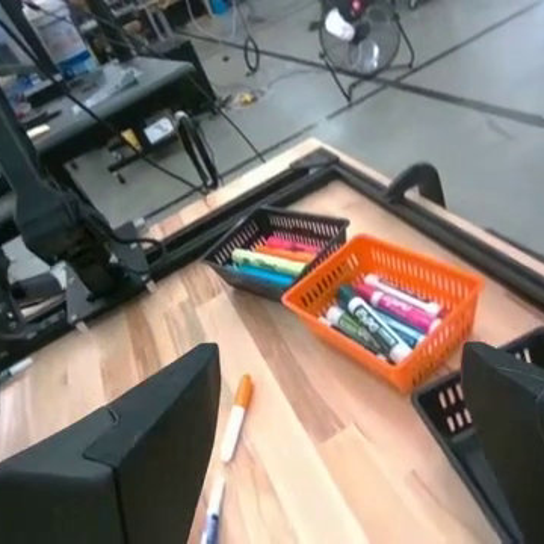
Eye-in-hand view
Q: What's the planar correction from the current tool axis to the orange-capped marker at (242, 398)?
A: Left by 5.9 centimeters / down by 21.4 centimeters
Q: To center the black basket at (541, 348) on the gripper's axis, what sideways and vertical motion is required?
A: Right by 16.5 centimeters / down by 11.6 centimeters
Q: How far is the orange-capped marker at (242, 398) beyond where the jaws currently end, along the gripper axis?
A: Approx. 29.1 centimeters
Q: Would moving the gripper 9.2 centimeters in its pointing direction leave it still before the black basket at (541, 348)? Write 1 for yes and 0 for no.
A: 1
